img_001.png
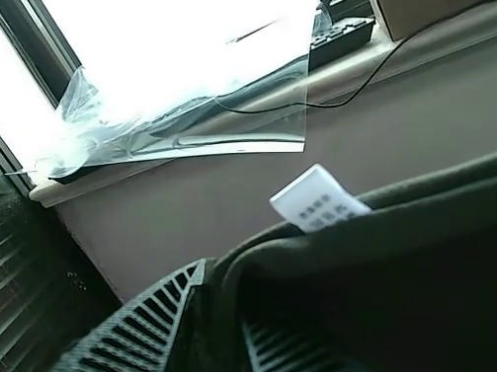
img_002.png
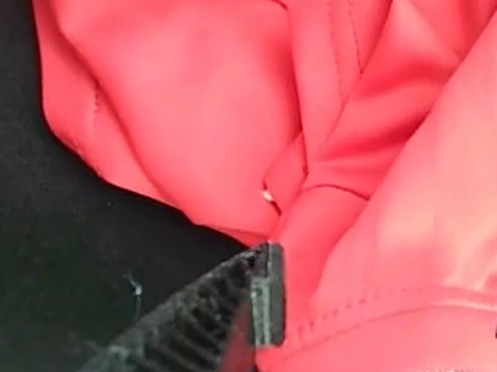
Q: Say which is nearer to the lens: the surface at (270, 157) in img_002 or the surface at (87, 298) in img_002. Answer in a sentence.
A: The surface at (270, 157) in img_002 is in front.
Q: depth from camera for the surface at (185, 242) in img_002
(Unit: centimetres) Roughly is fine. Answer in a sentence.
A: That's 22 cm.
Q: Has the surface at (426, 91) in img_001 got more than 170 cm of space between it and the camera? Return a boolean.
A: false
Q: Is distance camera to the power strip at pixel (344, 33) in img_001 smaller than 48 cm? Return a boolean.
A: false
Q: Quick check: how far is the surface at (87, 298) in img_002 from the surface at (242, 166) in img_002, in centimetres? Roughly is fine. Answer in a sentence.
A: I'd say 8 cm.
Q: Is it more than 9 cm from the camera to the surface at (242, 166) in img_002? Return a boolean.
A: true
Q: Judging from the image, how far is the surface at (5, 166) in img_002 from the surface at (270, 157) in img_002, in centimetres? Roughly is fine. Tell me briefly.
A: ~9 cm
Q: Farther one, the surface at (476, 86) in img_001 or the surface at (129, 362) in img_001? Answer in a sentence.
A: The surface at (476, 86) in img_001, it's more distant.
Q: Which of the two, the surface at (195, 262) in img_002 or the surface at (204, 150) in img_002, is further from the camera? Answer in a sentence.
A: My answer is the surface at (195, 262) in img_002.
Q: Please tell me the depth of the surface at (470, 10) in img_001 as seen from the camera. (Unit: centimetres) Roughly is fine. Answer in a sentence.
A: The camera is 64 cm from the surface at (470, 10) in img_001.
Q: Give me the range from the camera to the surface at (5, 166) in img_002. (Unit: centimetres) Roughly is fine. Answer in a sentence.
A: It's about 22 cm away.
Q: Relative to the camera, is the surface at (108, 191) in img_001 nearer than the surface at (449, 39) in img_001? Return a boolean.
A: false
